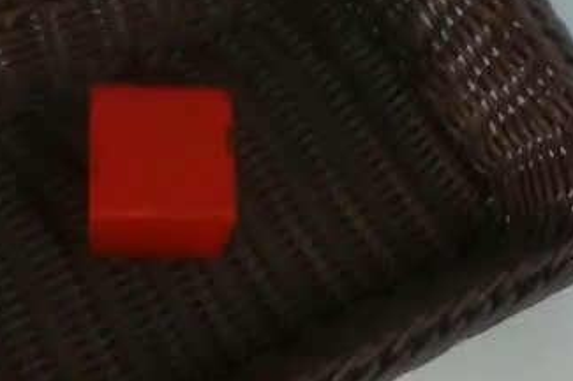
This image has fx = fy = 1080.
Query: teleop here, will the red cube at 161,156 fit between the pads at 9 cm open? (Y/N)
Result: Y
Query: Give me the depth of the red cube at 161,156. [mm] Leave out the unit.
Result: 372
